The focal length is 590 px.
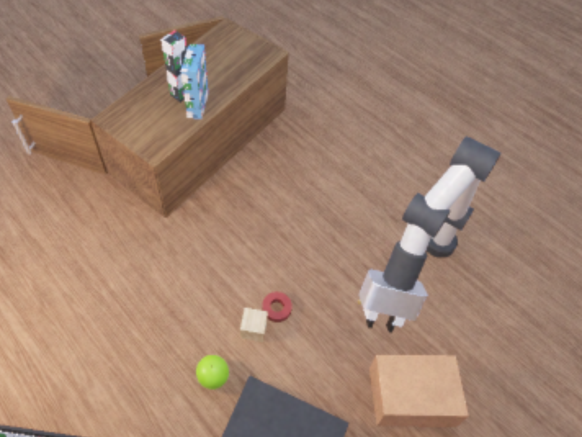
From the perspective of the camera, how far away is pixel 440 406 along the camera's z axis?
1216mm

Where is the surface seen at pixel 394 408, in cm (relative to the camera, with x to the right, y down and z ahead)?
(19.5, 36.4, 120.7)

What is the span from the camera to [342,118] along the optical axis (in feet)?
5.633

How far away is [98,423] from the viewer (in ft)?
4.041

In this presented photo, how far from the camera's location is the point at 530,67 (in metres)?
1.862

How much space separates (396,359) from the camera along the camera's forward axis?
1259 mm

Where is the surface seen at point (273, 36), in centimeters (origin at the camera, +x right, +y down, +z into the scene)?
(-5.7, -59.8, 189.5)

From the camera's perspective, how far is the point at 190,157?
1428 millimetres

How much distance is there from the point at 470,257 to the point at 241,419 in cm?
67.6

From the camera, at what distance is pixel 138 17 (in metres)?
1.924

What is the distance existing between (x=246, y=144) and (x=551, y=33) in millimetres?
1076

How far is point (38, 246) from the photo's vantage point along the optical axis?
143.9cm
